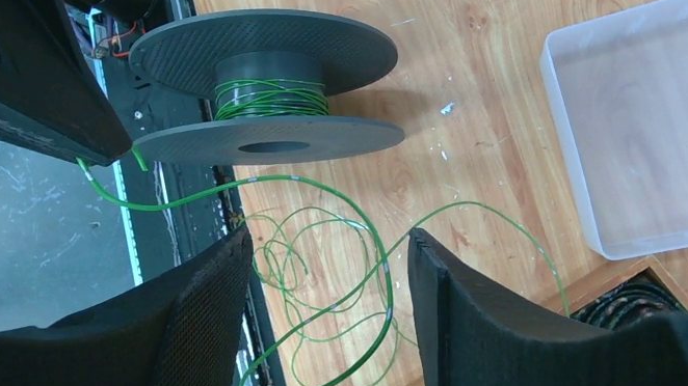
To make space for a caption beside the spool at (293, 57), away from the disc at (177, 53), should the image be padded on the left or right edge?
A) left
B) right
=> B)
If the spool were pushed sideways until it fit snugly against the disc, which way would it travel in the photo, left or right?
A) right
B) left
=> B)
